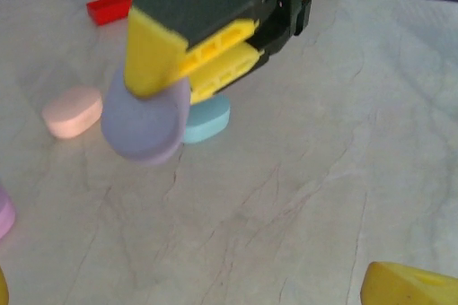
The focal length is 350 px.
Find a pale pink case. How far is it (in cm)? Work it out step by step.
Position in the image: (69, 115)
Edges: (48, 129), (100, 94)
Size in the image = √((100 - 48)² + (129 - 94)²) = 63 px
Physical size ≈ 5.7 cm
Depth = focal length · physical size / size in the image = 350 · 5.7 / 63 = 31.7 cm
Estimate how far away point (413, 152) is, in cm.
29.9
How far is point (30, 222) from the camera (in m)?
0.27
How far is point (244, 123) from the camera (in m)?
0.33
